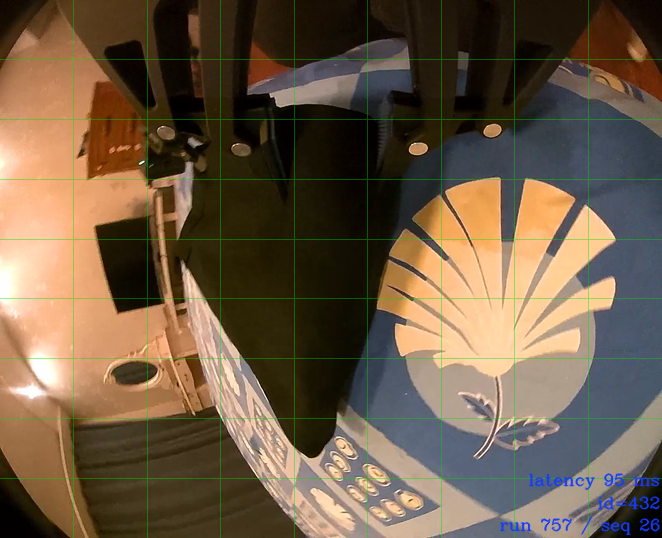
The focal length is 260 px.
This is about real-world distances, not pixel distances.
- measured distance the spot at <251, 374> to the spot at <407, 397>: 0.361 meters
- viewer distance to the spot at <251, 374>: 0.420 meters
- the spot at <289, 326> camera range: 0.151 meters
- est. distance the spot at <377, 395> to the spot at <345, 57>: 0.243 meters
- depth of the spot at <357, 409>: 0.184 meters
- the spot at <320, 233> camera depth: 0.118 meters
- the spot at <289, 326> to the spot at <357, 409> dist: 0.102 meters
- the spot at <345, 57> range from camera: 0.136 meters
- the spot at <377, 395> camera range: 0.163 meters
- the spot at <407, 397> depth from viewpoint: 0.142 meters
